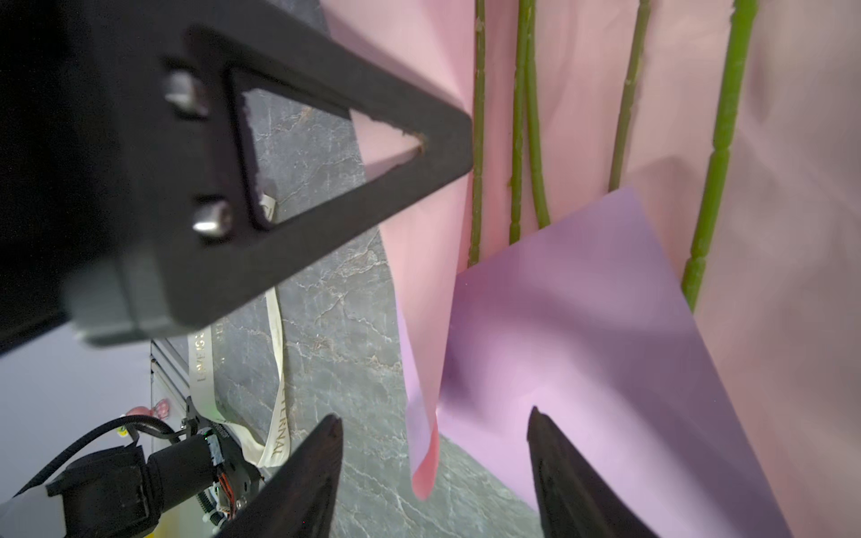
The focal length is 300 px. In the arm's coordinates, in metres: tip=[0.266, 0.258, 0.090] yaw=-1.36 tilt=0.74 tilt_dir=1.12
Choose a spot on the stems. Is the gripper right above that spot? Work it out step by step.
Stems: at (518, 117)
Going straight down, the gripper lands at: (517, 358)
Offset right in the picture ≈ 0.002 m
Offset up in the picture ≈ 0.112 m
Picture right, in the arm's axes = (cos(yaw), sin(yaw)) = (cos(-1.36), sin(-1.36)) = (0.209, -0.978)
Picture up, in the arm's axes = (-sin(yaw), cos(yaw)) = (0.978, 0.209)
Move = offset right · picture right + offset up · picture up = 0.002 · (0.209, -0.978) + 0.112 · (0.978, 0.209) = (0.110, 0.021) m
Target = tip + move = (0.266, 0.258) + (0.110, 0.021) = (0.376, 0.279) m
Length of the move = √(0.110² + 0.021²) = 0.112 m
Lined up (within 0.02 m)? 0.112 ≥ 0.02, so no
